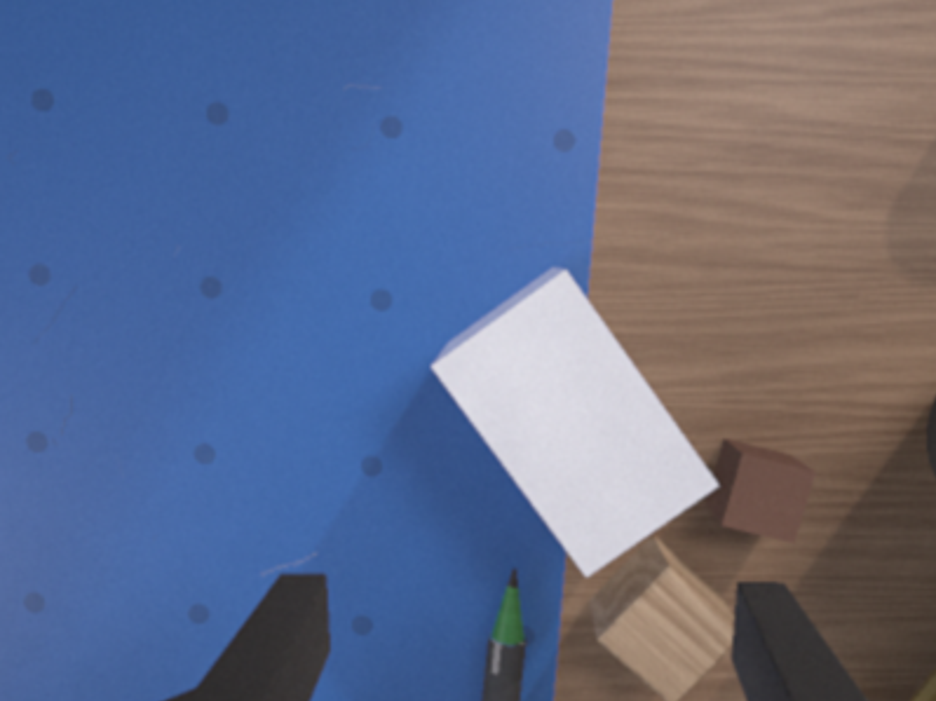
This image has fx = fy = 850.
Using the camera on my hand, how far up or down is the block at x=573, y=420 from where I point (m)?
=> 0.007m up
If the jaws kept going straight ahead, would they pass within 0.041m of the cube at x=758, y=491?
=> no
State the up/down offset of the block at x=662, y=620 from the gripper's pointing line in the tool frame. (Unit: m)
=> 0.050m down
